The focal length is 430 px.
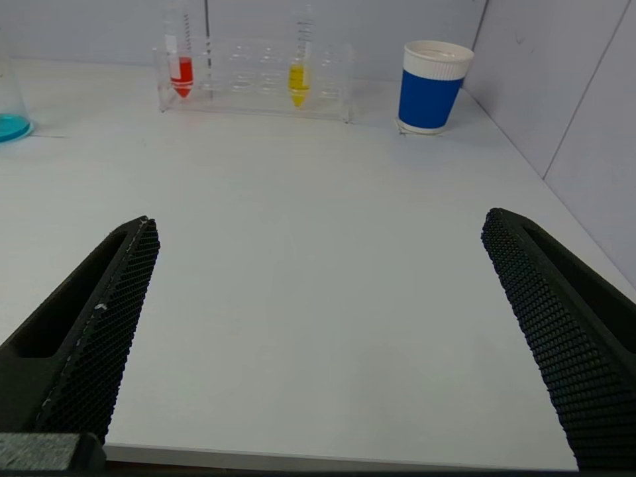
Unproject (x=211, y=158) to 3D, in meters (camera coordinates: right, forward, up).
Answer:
(-0.109, 0.433, 0.081)

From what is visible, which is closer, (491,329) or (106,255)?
(106,255)

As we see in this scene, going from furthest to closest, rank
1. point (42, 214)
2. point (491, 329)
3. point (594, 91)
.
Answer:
point (594, 91)
point (42, 214)
point (491, 329)

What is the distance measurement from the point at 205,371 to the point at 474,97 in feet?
1.883

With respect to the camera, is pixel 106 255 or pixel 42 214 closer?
pixel 106 255

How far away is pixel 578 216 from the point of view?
402 millimetres

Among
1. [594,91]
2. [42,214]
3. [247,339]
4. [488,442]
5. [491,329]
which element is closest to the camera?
[488,442]

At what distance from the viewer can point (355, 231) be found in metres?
0.357

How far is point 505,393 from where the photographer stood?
0.809 ft

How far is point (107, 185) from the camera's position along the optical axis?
0.378 metres

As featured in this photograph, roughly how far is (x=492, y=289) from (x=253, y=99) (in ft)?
1.211

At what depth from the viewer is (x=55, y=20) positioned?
61.6 cm

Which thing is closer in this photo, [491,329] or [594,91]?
[491,329]

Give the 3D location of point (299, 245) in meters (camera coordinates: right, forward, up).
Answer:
(-0.015, 0.336, -0.005)

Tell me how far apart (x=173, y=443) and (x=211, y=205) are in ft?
0.690

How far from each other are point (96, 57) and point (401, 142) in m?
0.495

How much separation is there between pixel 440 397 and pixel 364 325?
6.2cm

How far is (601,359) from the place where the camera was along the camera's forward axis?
3.19 inches

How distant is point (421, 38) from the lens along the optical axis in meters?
0.654

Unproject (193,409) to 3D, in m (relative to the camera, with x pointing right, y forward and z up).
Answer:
(-0.065, 0.219, -0.089)

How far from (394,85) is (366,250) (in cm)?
41.2

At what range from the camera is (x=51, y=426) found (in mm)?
62

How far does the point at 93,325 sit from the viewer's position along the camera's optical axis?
0.258 ft
